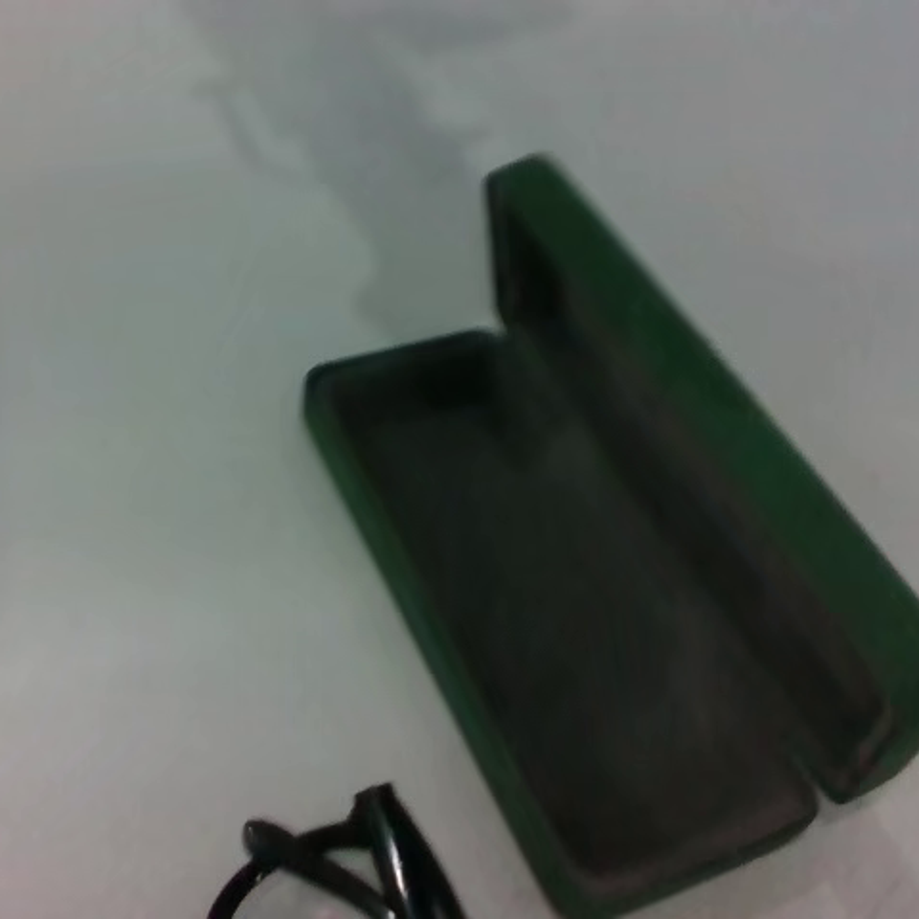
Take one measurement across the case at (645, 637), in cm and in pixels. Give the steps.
True size: about 16.0 cm
Opposite edges: (413, 343), (799, 833)
Size in the image = sqrt((799 - 413)^2 + (833 - 343)^2) = 624 px
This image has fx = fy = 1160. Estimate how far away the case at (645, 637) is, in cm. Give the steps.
Depth = focal length * true size / size in the image = 1160 * 16.0 / 624 = 29.7 cm
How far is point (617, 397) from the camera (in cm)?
29.0
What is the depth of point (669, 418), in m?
0.260
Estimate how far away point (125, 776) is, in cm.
26.7
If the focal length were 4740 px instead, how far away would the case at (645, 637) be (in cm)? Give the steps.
Depth = focal length * true size / size in the image = 4740 * 16.0 / 624 = 121.5 cm
